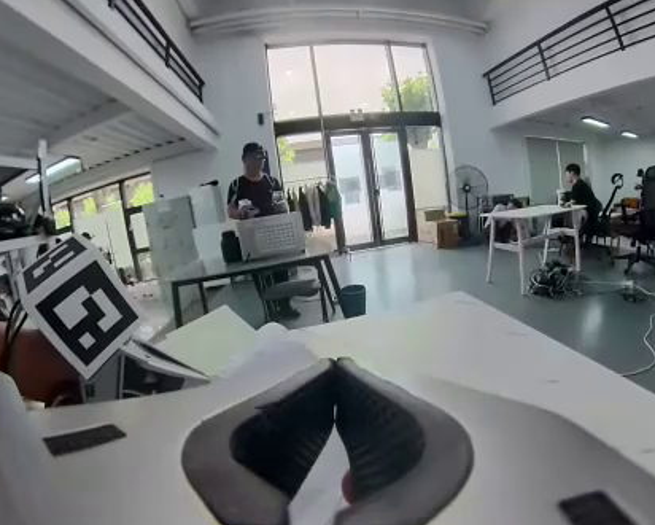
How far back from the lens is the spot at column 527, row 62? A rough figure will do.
Its depth is about 308 cm.

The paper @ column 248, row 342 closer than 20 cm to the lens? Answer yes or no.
No

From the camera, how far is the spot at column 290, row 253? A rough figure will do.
Close to 171 cm.

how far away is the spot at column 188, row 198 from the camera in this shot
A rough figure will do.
Close to 389 cm.

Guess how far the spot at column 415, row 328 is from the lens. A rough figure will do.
Depth: 54 cm.

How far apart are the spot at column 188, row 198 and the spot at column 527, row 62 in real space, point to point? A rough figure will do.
~731 cm

